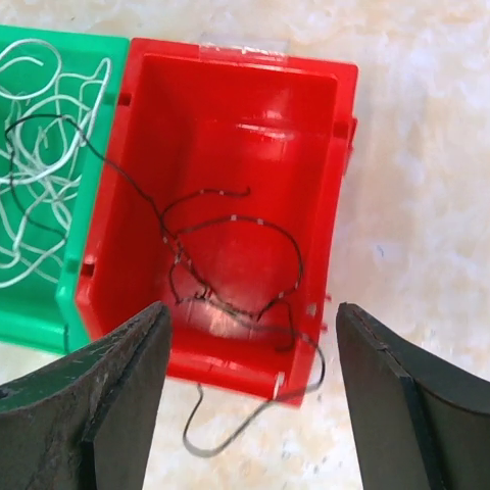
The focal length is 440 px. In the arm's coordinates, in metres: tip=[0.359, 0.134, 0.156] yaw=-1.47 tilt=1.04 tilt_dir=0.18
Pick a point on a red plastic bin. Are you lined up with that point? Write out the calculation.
Red plastic bin: pixel (235, 121)
Where the gripper would land if it went straight down: (286, 314)
Gap right in the image ~ -0.033 m
Gap up in the image ~ 0.128 m
Image right, in the arm's axes = (cos(yaw), sin(yaw)) = (cos(-1.47), sin(-1.47)) = (0.101, -0.995)
Image up, in the arm's axes = (-sin(yaw), cos(yaw)) = (0.995, 0.101)
Move = gap right * image right + gap up * image up = -0.033 * (0.101, -0.995) + 0.128 * (0.995, 0.101) = (0.124, 0.046) m
Goal = tip + move = (0.359, 0.134) + (0.124, 0.046) = (0.483, 0.180) m
Distance to move = sqrt(0.124**2 + 0.046**2) = 0.132 m
Lined up (within 0.02 m)? 0.132 >= 0.02, so no
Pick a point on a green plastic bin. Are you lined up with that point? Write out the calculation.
Green plastic bin: pixel (23, 313)
Where the gripper would land if it went straight down: (286, 314)
Gap right in the image ~ -0.153 m
Gap up in the image ~ 0.000 m
Image right, in the arm's axes = (cos(yaw), sin(yaw)) = (cos(-1.47), sin(-1.47)) = (0.101, -0.995)
Image up, in the arm's axes = (-sin(yaw), cos(yaw)) = (0.995, 0.101)
Move = gap right * image right + gap up * image up = -0.153 * (0.101, -0.995) + 0.000 * (0.995, 0.101) = (-0.015, 0.152) m
Goal = tip + move = (0.359, 0.134) + (-0.015, 0.152) = (0.344, 0.286) m
Distance to move = sqrt((-0.015)**2 + 0.152**2) = 0.153 m
Lined up (within 0.02 m)? 0.153 >= 0.02, so no
